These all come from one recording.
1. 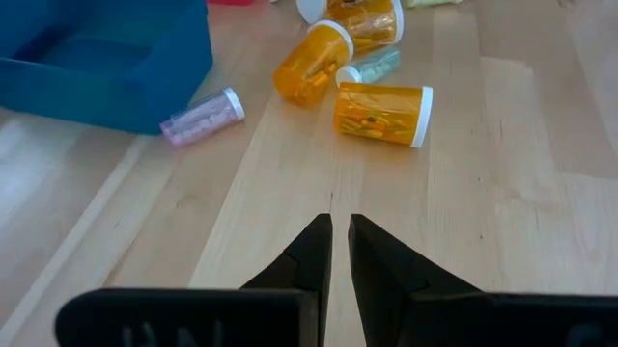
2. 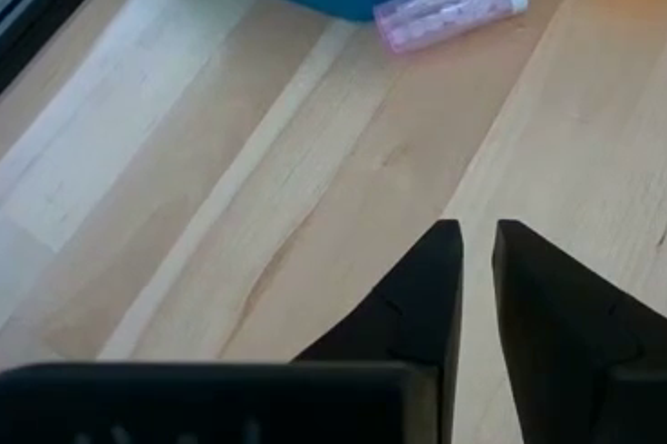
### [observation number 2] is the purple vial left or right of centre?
Right.

